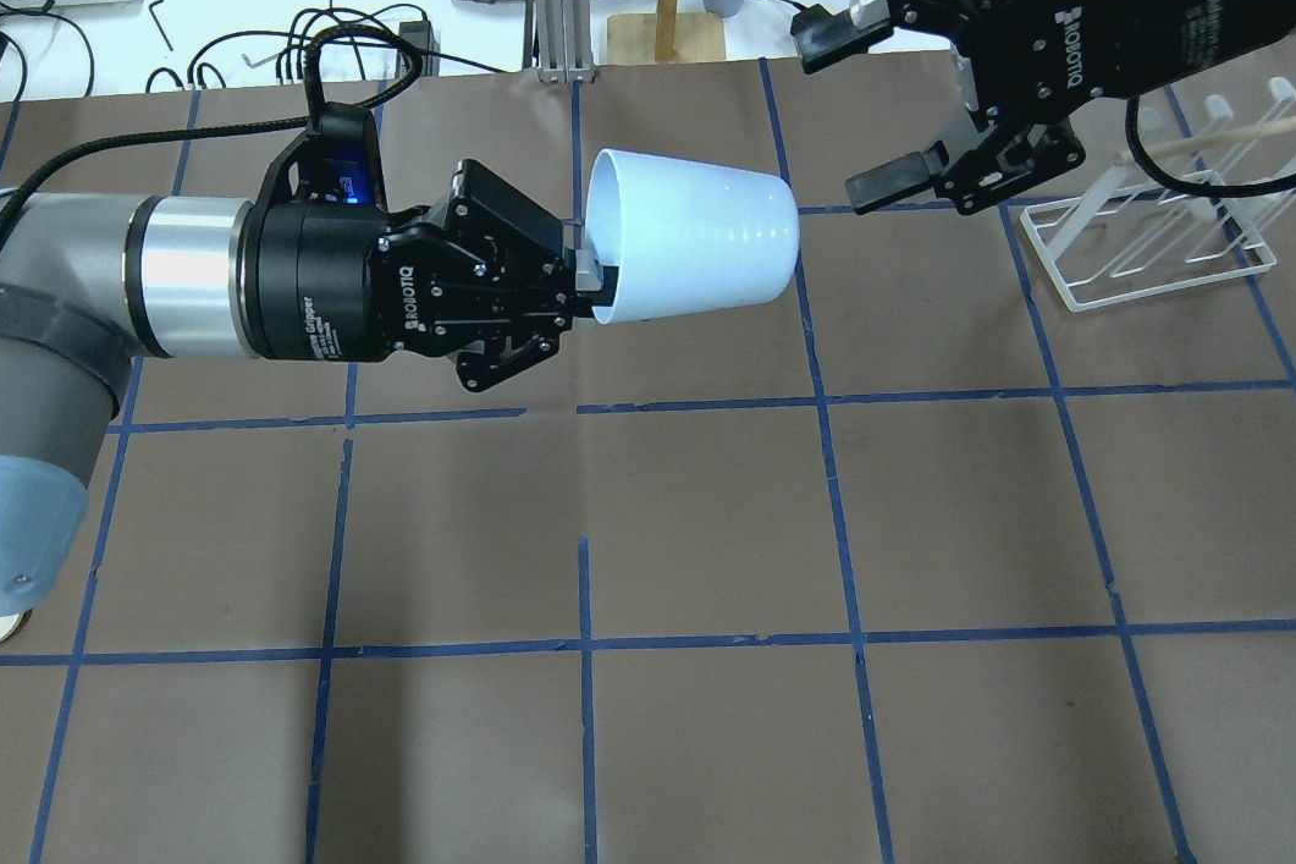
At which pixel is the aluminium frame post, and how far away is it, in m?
(564, 11), 0.973 m
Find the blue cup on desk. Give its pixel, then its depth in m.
(722, 0), 1.179 m
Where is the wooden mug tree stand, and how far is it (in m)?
(668, 34), 1.146 m
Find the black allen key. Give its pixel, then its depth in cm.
(155, 18), 127.8 cm
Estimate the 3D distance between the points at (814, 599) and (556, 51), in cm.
69.4
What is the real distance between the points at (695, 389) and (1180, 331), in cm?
50.5
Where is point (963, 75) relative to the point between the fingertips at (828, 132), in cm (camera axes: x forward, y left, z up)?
-1.9, -5.4, 1.9
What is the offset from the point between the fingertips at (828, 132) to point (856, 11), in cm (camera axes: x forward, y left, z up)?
-5.2, 0.5, 3.2
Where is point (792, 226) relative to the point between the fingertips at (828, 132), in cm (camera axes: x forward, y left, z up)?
-2.8, 2.5, -5.1
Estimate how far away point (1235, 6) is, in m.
0.319
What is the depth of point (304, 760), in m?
0.759
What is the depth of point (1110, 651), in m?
0.761
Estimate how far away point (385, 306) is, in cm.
40.1
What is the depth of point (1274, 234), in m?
0.913
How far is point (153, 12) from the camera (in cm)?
128.8
